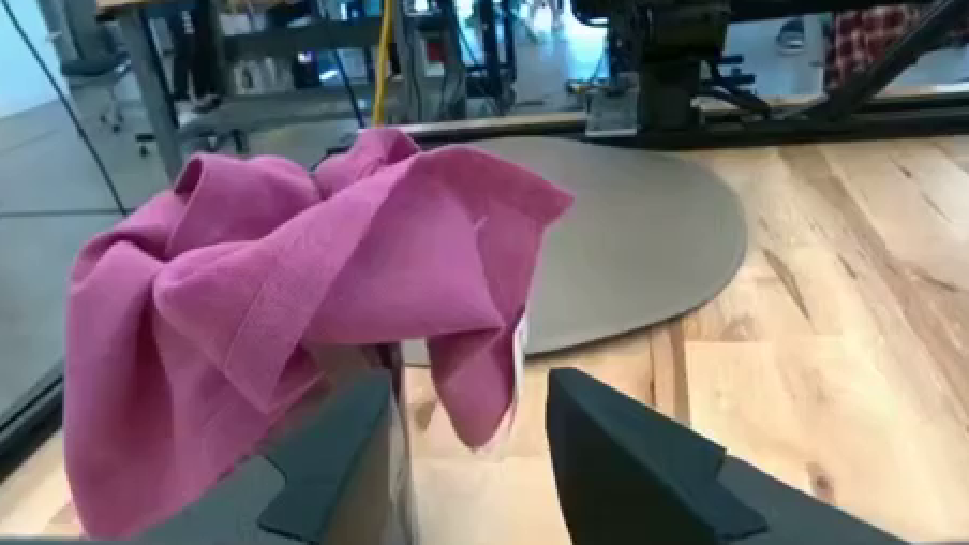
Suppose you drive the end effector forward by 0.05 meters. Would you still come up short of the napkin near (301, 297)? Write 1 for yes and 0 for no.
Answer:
1
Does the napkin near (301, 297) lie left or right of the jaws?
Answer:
left
